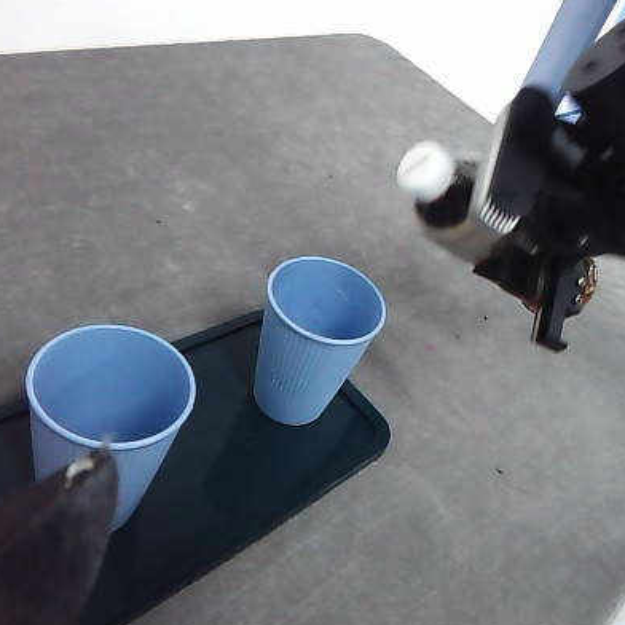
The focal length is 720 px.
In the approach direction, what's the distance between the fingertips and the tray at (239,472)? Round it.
0.32m
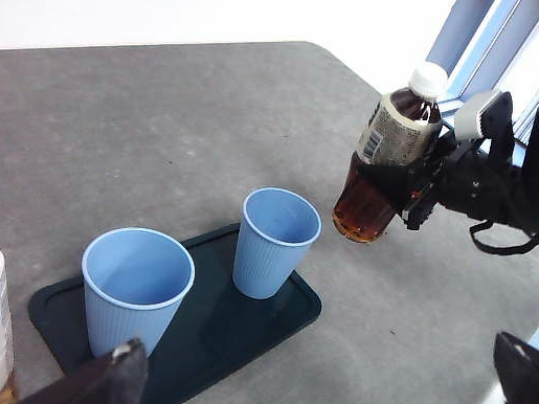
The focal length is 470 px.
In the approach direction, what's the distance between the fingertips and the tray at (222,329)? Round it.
0.32m
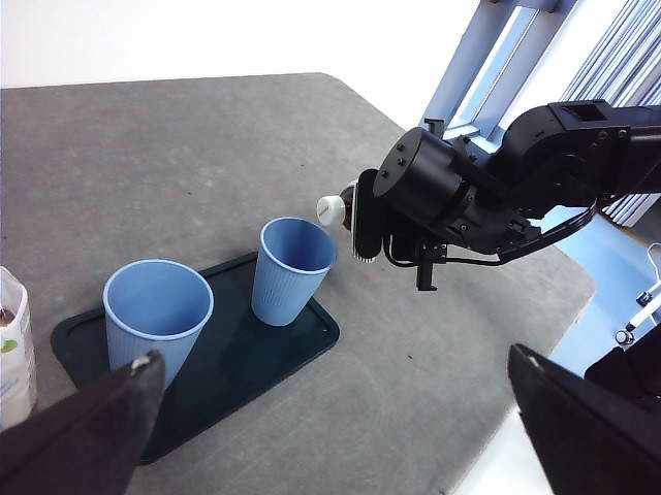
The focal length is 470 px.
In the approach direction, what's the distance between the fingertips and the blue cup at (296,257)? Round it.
0.40m
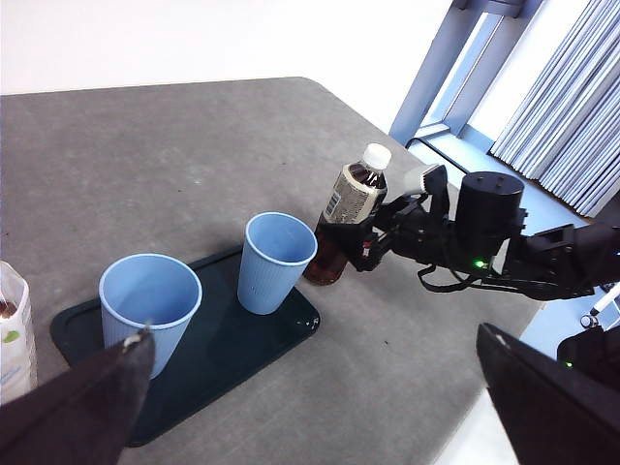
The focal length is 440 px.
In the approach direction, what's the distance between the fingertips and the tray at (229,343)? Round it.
0.32m
